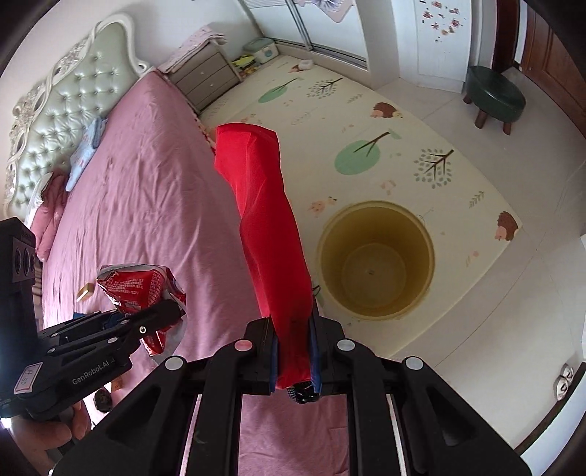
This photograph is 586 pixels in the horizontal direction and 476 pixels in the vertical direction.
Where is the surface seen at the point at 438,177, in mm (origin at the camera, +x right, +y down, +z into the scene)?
(573, -268, 715)

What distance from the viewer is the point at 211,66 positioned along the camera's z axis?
3.699 feet

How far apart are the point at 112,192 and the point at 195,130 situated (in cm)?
42.4

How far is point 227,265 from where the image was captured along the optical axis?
0.348 meters

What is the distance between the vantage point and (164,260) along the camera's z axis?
35.6 centimetres

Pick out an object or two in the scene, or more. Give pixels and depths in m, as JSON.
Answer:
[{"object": "bin", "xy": [375, 216], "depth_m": 0.561}, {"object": "play mat", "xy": [421, 147], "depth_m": 0.767}, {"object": "red bag", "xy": [267, 220], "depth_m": 0.107}, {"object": "bed", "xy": [139, 183], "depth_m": 0.465}]

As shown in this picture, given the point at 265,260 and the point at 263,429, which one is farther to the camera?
the point at 263,429

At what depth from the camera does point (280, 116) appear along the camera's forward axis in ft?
3.520

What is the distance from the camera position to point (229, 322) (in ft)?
0.921

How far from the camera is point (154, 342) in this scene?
142 mm

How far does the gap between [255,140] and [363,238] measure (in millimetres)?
619

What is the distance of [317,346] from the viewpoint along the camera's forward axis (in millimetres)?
81

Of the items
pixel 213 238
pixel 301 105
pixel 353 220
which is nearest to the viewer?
pixel 213 238

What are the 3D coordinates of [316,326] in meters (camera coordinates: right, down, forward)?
(0.011, 0.034, 0.091)

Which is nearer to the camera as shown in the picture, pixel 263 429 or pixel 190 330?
pixel 263 429

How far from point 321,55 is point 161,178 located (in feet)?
4.184

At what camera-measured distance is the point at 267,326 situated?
92mm

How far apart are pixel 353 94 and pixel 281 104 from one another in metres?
0.412
